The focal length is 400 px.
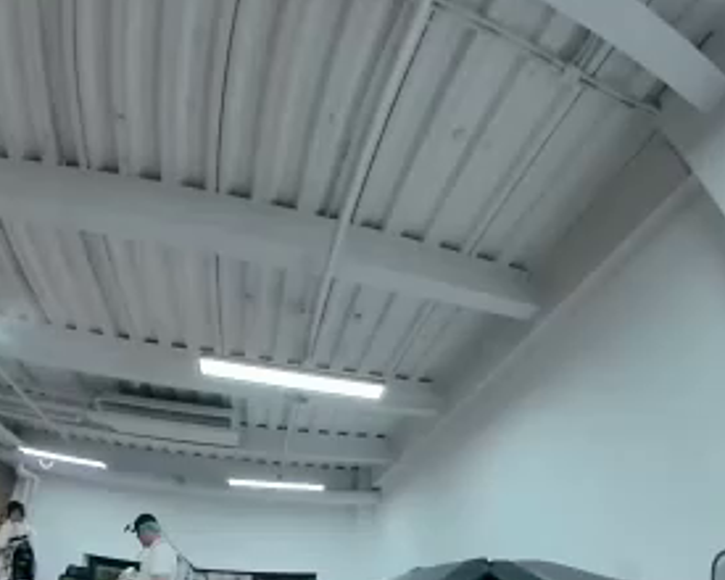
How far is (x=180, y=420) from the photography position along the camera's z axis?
13.917 ft

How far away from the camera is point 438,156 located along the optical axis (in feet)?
6.992

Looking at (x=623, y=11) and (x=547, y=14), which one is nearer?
(x=623, y=11)

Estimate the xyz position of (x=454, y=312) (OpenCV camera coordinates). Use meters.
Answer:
(0.725, 0.170, 3.141)

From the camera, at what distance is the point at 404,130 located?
6.694 feet

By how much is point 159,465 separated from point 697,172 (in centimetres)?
641.4

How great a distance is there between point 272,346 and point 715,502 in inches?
133.75

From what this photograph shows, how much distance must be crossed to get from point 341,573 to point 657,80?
6.301 meters

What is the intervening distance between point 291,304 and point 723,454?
2.919m

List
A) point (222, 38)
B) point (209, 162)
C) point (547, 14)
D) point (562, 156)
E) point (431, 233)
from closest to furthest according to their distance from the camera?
point (547, 14) < point (222, 38) < point (562, 156) < point (209, 162) < point (431, 233)

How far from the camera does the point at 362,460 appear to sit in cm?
519.8

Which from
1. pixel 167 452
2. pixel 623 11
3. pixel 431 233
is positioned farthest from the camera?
pixel 167 452

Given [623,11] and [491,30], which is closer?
[623,11]

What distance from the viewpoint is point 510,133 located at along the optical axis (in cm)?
195.9

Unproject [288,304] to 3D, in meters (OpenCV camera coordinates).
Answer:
(-0.561, 0.104, 3.148)

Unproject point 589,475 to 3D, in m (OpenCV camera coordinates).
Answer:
(1.251, 1.061, 1.843)

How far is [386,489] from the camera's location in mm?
5100

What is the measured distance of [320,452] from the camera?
5179 millimetres

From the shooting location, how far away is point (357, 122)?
2.025 meters

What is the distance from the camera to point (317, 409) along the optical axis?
4.728 m

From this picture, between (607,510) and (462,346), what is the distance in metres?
2.048

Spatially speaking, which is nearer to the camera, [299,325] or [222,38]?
[222,38]

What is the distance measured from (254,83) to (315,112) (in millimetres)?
318
